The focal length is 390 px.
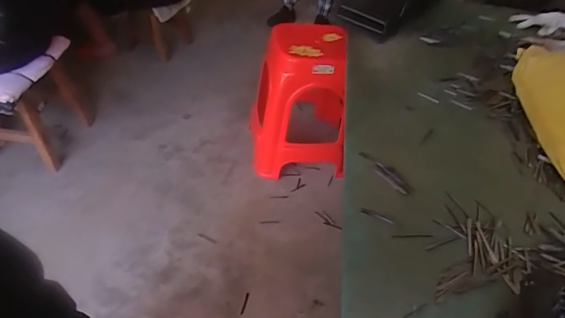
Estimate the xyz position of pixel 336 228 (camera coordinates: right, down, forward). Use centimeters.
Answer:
(17.8, 23.1, 129.8)

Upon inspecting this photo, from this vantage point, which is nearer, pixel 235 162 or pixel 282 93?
pixel 282 93

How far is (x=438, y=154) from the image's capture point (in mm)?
725

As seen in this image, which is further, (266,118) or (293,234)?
(266,118)

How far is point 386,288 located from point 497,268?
16.6cm

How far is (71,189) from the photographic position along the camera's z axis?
143.5cm

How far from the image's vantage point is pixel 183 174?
151.5 cm

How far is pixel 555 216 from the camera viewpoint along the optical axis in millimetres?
658

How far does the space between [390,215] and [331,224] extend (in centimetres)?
73.7

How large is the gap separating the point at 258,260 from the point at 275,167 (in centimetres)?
41.9

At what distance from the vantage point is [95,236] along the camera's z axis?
1.26 meters

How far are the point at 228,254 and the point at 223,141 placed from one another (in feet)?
2.07

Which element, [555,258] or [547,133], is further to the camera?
[547,133]

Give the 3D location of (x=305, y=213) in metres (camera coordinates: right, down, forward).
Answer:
(0.080, 0.190, 1.358)

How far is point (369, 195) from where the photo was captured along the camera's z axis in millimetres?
628

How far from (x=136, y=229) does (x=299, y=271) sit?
0.57 meters

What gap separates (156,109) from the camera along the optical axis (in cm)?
188.1

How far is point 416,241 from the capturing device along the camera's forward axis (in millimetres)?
567

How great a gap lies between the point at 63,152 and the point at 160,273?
71.8 cm

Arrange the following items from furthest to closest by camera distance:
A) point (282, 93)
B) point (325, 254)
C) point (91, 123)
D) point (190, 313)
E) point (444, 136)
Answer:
point (91, 123), point (282, 93), point (325, 254), point (190, 313), point (444, 136)

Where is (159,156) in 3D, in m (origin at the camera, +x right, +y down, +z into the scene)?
(-0.496, -0.010, 1.579)

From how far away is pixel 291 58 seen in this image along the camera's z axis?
126.5 cm

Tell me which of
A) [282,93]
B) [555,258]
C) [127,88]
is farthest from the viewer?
[127,88]
